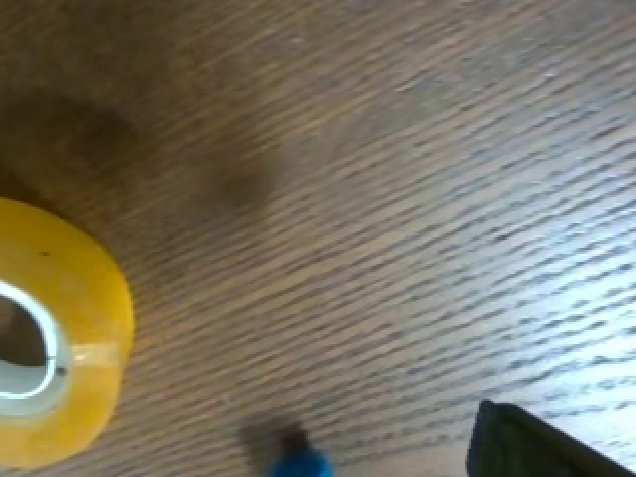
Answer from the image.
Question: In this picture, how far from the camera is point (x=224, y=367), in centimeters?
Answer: 14.8

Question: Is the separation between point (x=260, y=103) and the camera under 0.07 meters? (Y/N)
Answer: N

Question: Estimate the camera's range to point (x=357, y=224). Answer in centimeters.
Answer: 14.0

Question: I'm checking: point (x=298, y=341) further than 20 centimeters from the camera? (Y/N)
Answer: N

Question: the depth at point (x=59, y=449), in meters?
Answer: 0.129

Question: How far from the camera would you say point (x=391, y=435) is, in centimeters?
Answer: 15.9

